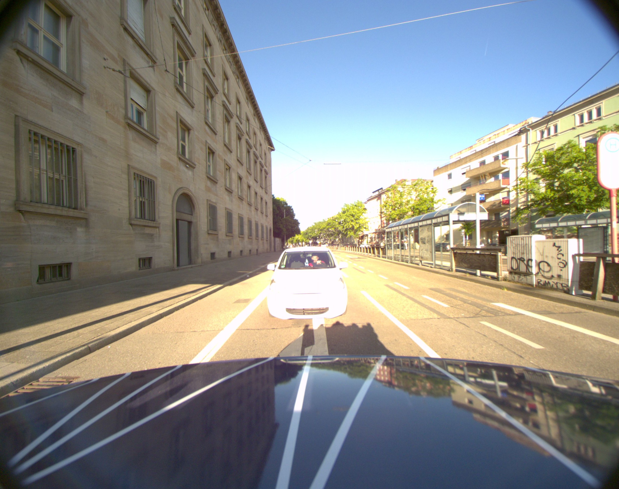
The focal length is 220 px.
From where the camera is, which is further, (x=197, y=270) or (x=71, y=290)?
(x=197, y=270)

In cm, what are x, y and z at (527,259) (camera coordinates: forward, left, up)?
(616, -614, -36)

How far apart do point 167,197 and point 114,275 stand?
15.8 ft

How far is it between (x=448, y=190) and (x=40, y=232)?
159 feet

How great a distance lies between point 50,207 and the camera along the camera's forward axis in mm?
6215

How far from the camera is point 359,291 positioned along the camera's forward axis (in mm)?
7421

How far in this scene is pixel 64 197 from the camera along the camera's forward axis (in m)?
6.60

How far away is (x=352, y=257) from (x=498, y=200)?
79.1 ft

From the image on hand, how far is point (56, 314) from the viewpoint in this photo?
5039mm

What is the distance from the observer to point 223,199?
1825cm

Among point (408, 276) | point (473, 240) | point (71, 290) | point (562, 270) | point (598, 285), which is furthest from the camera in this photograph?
point (473, 240)

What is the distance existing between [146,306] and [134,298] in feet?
3.80

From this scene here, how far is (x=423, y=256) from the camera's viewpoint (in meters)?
11.9

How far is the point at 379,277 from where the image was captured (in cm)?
1019

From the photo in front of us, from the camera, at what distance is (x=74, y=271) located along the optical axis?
681 centimetres

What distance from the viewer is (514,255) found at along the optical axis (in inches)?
258

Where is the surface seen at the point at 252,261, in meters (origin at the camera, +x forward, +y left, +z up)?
(20.19, 5.42, -1.33)

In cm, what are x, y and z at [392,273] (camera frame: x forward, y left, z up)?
(1115, -419, -137)

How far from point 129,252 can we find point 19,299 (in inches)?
139

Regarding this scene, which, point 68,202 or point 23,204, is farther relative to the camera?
point 68,202

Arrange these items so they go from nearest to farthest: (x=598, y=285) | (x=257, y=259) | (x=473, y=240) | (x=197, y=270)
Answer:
(x=598, y=285), (x=197, y=270), (x=257, y=259), (x=473, y=240)

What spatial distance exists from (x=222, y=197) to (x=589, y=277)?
19774 mm
